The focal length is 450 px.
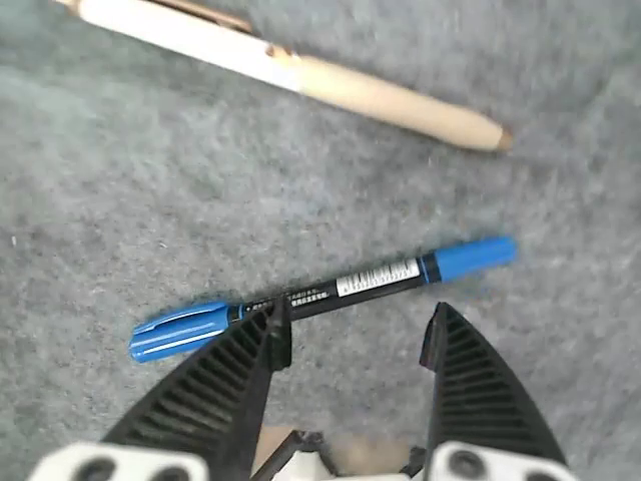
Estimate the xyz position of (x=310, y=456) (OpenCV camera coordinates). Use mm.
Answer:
(-8, 91, 191)

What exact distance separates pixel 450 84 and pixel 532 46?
0.027 metres

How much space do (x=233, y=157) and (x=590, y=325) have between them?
144 millimetres

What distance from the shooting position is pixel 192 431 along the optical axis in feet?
0.275

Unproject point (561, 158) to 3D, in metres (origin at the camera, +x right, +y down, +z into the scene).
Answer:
(0.076, -0.027, 0.150)

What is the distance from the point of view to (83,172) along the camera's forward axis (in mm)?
156

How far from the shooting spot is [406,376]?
18.0 centimetres

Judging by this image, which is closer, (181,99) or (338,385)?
(181,99)

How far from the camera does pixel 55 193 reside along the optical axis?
15.9cm

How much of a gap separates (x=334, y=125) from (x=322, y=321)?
2.88 inches

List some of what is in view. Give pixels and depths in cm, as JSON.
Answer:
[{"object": "cream pen", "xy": [301, 76], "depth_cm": 14.1}, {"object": "blue pen", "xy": [331, 291], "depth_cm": 16.3}, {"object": "mat", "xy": [121, 200], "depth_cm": 15.9}]

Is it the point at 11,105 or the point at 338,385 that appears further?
the point at 338,385

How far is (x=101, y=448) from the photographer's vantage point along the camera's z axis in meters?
0.074

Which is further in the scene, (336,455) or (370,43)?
(336,455)

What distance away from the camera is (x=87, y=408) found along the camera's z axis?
18.9 cm

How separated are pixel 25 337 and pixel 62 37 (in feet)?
0.375

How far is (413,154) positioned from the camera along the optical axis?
15.1 cm

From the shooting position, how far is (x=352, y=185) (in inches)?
6.11
